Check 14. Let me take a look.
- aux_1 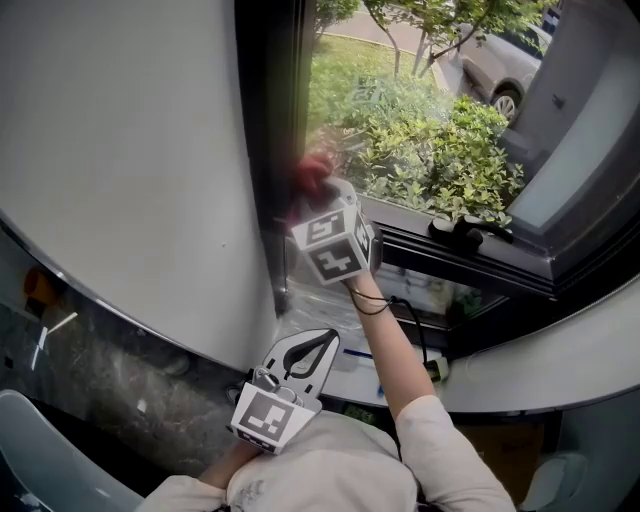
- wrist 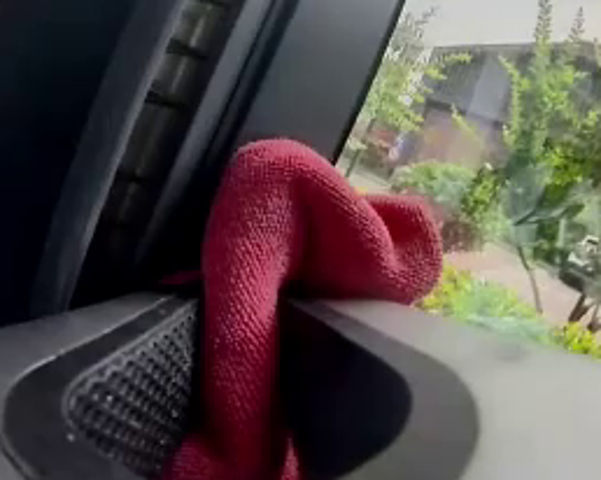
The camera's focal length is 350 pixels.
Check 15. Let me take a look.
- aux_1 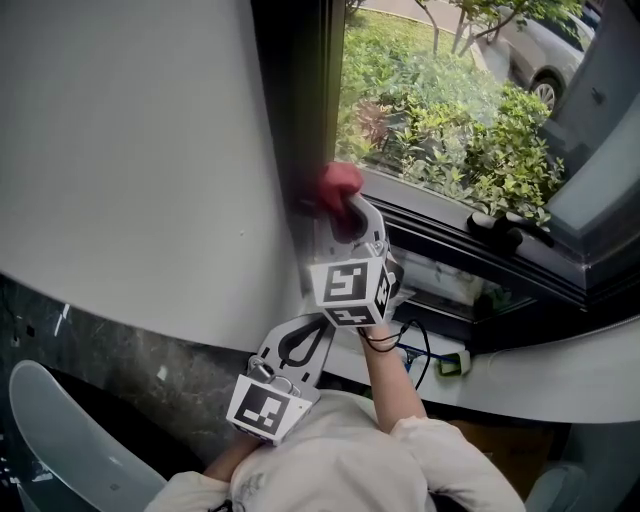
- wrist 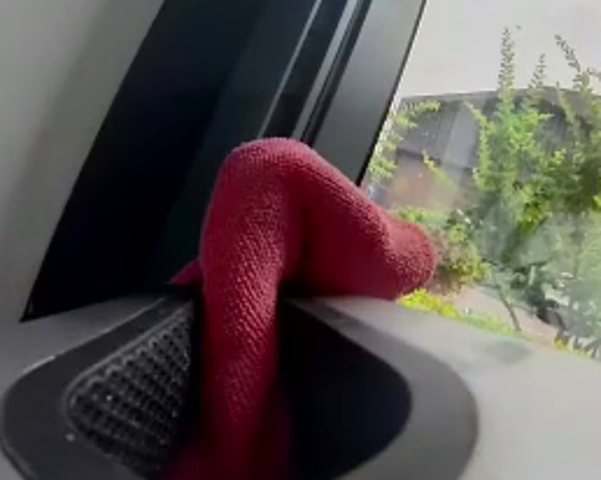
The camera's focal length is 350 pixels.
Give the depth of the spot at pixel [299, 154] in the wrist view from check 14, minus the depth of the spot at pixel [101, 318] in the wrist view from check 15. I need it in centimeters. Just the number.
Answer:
2.3
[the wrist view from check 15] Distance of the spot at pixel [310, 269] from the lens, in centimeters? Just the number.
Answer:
10.7
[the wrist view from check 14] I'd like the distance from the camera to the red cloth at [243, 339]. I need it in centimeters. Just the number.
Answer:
9.4
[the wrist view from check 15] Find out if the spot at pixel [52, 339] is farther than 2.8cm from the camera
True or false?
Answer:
true
